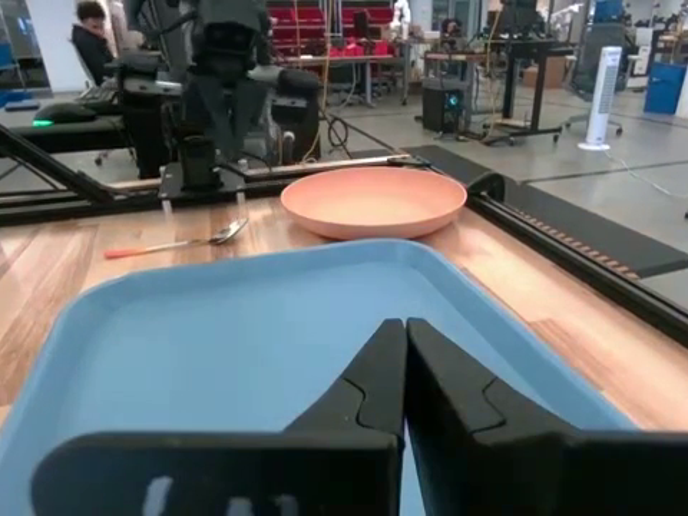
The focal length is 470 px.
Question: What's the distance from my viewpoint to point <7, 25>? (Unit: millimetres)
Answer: 3909 mm

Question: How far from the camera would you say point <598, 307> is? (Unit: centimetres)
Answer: 40.2 cm

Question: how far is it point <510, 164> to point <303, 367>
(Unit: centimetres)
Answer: 393.0 cm

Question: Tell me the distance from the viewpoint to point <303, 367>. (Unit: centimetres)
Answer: 34.2 cm

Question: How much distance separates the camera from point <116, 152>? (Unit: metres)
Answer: 1.065 m

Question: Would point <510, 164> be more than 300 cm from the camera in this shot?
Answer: yep

